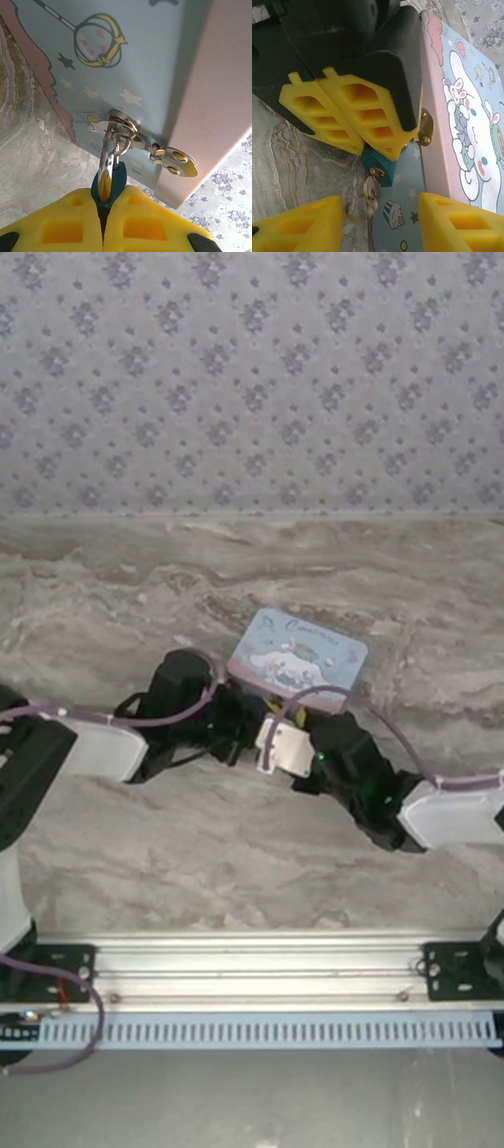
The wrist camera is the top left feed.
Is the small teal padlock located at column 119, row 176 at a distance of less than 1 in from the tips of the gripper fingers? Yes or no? Yes.
